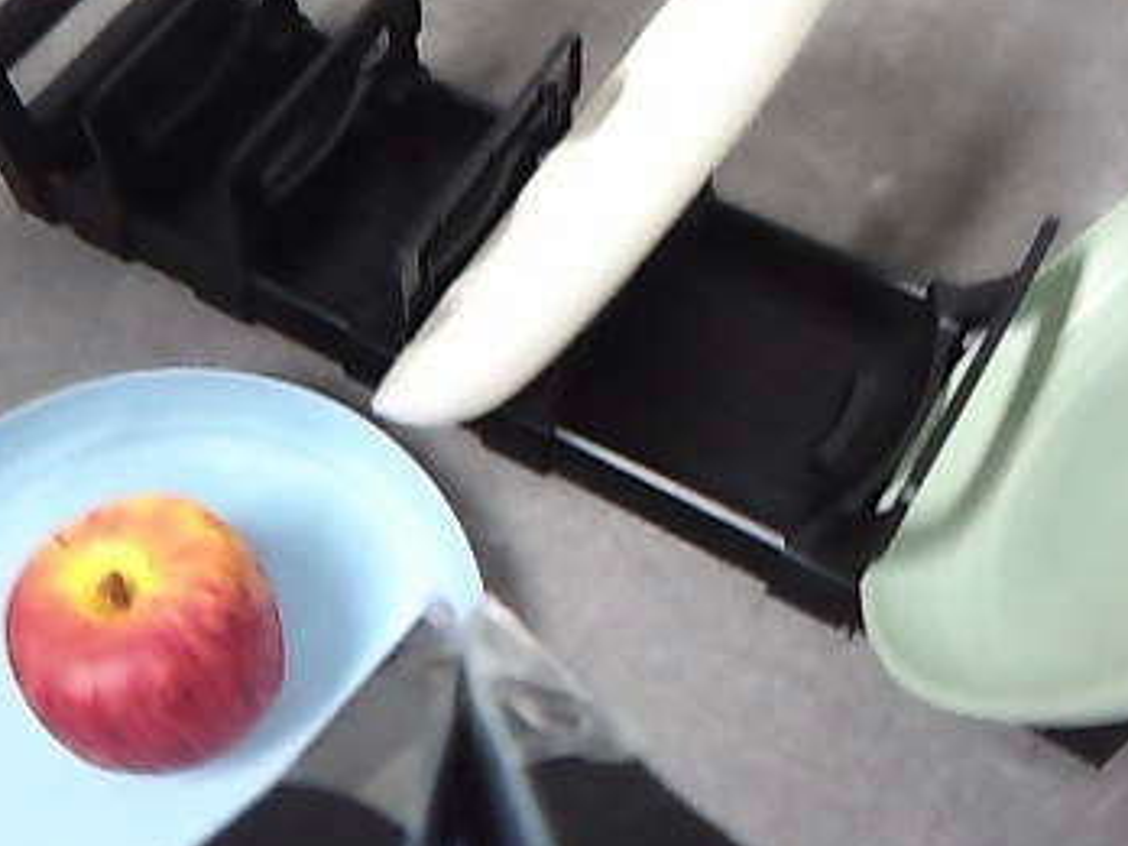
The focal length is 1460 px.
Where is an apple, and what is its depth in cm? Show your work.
Position in the image: (147, 646)
Edges: (86, 517), (206, 757)
Apparent span = √((206 − 86)² + (757 − 517)²) = 268 px
Physical span ≈ 7.1 cm
Distance = focal length × physical span ÷ apparent span = 1460 × 7.1 ÷ 268 = 38.7 cm
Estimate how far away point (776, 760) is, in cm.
40.8
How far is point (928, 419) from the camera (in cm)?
43.4
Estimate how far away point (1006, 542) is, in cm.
40.5
